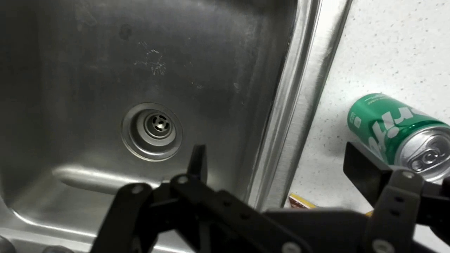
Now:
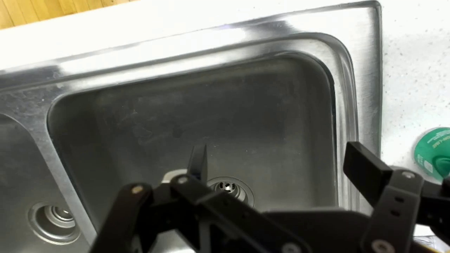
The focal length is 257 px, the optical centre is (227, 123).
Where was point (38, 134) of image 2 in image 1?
out of view
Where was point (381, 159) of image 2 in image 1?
[317, 110]
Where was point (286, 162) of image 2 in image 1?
[228, 110]
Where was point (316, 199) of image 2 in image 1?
[242, 157]
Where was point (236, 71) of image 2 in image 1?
out of view
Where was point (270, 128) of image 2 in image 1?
[224, 66]
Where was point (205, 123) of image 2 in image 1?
[159, 34]
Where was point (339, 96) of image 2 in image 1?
[301, 23]
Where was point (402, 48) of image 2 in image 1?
out of view
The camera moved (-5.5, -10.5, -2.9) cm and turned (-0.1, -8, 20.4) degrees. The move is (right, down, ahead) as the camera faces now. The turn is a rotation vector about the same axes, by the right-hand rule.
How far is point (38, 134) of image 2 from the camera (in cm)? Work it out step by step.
In image 1: out of view, so can't triangulate
Depth: about 33.0 cm
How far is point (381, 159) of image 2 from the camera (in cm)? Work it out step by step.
In image 1: (317, 110)
Lens distortion: small
Without the rotation = (317, 110) rotated by (0.1, 8, -20.4) degrees = (348, 70)
Parallax in y = 70 - 159 = -89 px
Pixels from centre = 70 - 123 = -53 px
Depth = (focal length * move down - pixels from centre * move ahead) / parallax = (257 * (-10.5) - (-53) * (-2.9)) / (-89) = (-2698.5 - 153.7) / (-89) = -2852.2 / (-89) = 32.0 cm
